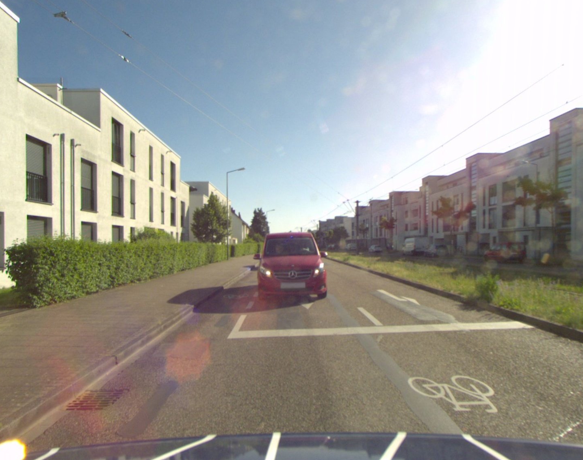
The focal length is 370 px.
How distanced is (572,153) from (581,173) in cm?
400

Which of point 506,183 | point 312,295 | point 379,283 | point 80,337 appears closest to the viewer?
point 80,337

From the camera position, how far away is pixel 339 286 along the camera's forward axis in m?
13.8

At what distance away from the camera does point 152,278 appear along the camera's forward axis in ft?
52.5

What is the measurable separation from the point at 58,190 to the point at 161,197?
1240cm

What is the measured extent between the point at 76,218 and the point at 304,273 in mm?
11268

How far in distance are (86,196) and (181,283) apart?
22.7ft

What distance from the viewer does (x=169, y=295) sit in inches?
439

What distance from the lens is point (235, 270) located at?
2175 cm

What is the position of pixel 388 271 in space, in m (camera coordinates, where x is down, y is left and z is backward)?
(2.01, -4.57, -17.86)

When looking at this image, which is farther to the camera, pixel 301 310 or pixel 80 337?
pixel 301 310

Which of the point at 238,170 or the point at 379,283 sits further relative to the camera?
the point at 238,170

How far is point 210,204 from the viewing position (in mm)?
36571

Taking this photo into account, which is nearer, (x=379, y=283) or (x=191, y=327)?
(x=191, y=327)

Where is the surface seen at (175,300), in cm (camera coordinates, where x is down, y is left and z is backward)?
(202, 333, -1026)

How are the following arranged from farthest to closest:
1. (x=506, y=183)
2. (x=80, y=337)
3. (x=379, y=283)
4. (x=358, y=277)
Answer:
(x=506, y=183) → (x=358, y=277) → (x=379, y=283) → (x=80, y=337)

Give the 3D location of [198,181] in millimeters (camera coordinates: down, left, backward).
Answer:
(-5794, 11534, -44740)

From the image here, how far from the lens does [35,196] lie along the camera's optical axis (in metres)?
13.4

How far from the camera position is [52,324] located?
7086 mm

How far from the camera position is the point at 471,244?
149 feet

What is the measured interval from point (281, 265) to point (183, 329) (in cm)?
331

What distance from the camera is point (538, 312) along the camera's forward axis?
787 cm

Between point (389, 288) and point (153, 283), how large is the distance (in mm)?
8937
